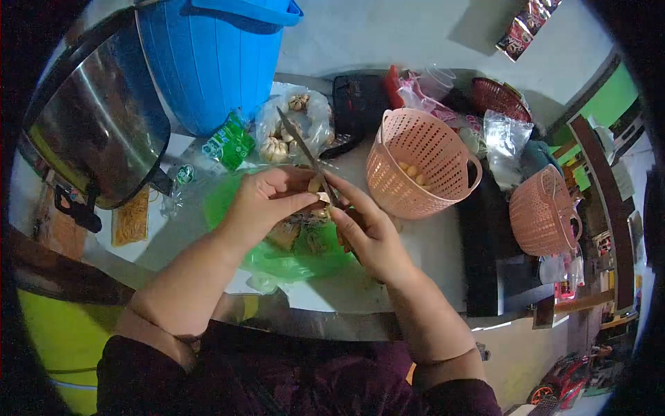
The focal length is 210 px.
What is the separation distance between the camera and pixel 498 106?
316 millimetres

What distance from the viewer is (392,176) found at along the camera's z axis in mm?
288

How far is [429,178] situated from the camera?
415 mm

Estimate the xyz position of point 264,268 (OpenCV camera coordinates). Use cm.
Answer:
(-9.9, 7.1, 28.2)

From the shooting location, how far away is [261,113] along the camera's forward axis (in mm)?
348

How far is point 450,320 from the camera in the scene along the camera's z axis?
0.778 feet

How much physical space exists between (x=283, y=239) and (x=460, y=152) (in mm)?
347

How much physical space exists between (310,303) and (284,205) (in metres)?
0.15

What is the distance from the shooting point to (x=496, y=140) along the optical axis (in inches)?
12.52

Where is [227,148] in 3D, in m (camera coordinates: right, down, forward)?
(-0.193, -0.125, 0.333)

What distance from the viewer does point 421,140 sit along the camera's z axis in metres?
0.38

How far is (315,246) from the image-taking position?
320mm

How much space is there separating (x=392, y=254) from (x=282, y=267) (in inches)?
5.76

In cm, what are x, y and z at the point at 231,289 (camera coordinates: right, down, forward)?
(-16.0, 11.0, 28.8)

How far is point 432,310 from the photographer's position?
23.5 centimetres
